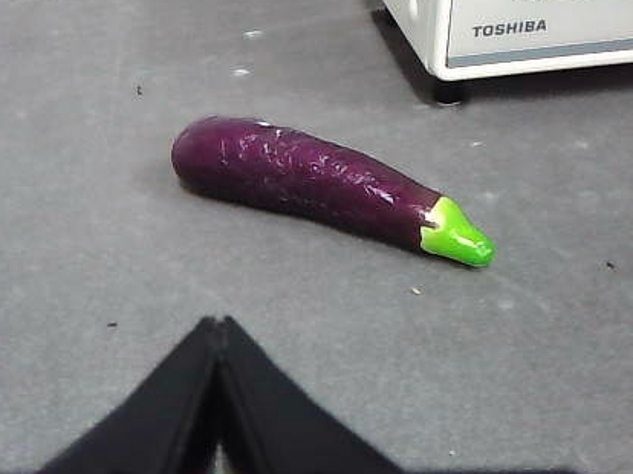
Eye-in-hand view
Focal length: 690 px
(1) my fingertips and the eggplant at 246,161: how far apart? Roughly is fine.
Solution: 9 inches
